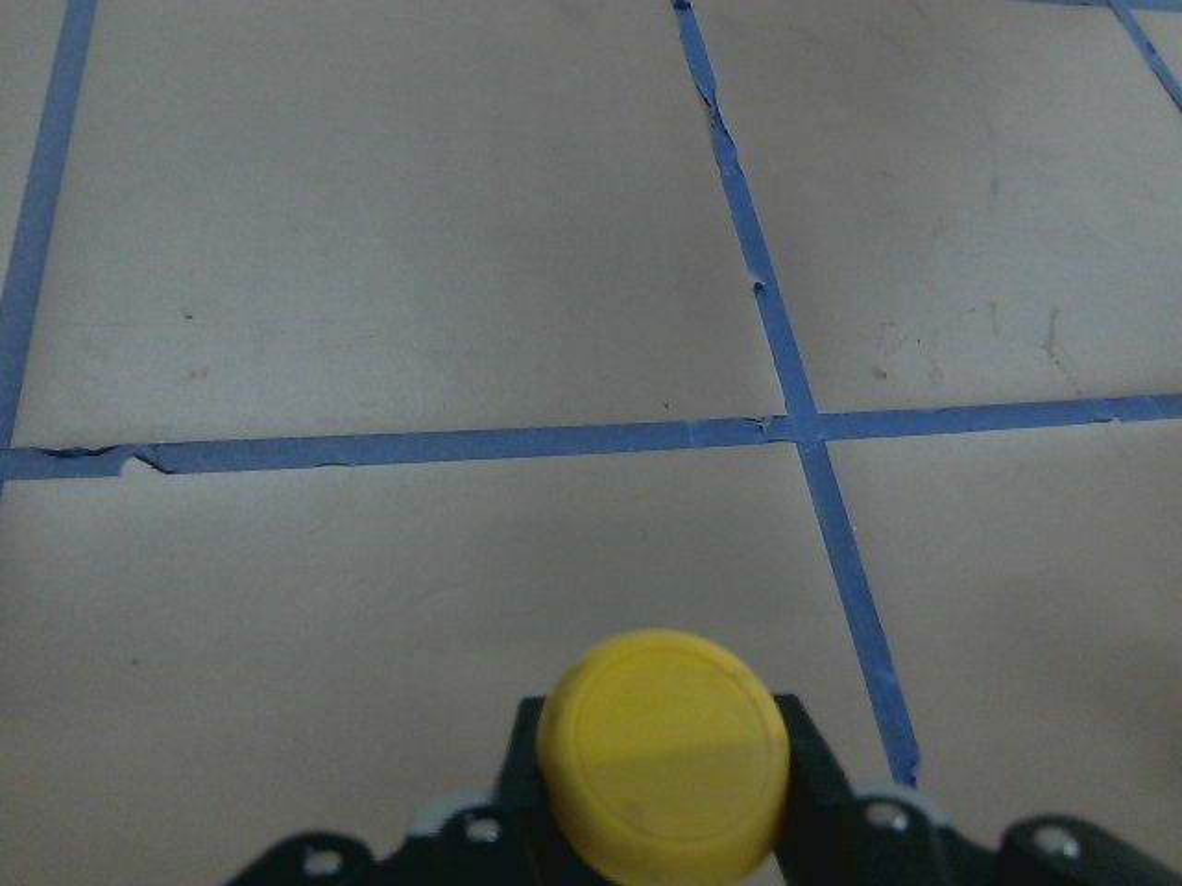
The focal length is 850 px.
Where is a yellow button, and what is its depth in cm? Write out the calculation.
Position in the image: (662, 737)
Endpoints: (540, 758), (787, 758)
Span in pixels = 787 - 540 = 247 px
Physical span: about 3.8 cm
Depth = focal length * physical span / span in pixels = 850 * 3.8 / 247 = 13.1 cm
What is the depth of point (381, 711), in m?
0.221
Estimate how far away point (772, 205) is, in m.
0.332
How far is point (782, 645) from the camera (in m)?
0.246
